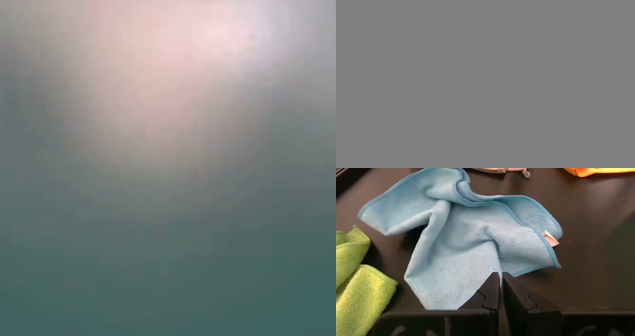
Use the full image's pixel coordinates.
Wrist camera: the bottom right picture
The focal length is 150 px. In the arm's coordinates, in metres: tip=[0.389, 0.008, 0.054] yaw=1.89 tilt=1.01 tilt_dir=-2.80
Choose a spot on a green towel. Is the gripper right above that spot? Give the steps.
Green towel: at (354, 289)
Where the gripper would land: (498, 306)
Gap right in the image: about -0.146 m
Gap up in the image: about 0.013 m
Image right, in the arm's axes = (cos(yaw), sin(yaw)) = (cos(1.89), sin(1.89)) = (-0.314, 0.949)
Image up, in the arm's axes = (-sin(yaw), cos(yaw)) = (-0.949, -0.314)
Move = gap right * image right + gap up * image up = -0.146 * (-0.314, 0.949) + 0.013 * (-0.949, -0.314) = (0.034, -0.143) m
Target = tip + move = (0.389, 0.008) + (0.034, -0.143) = (0.423, -0.135) m
Distance to move = sqrt(0.034^2 + (-0.143)^2) = 0.147 m
Lined up (within 0.02 m)? 0.147 >= 0.02, so no
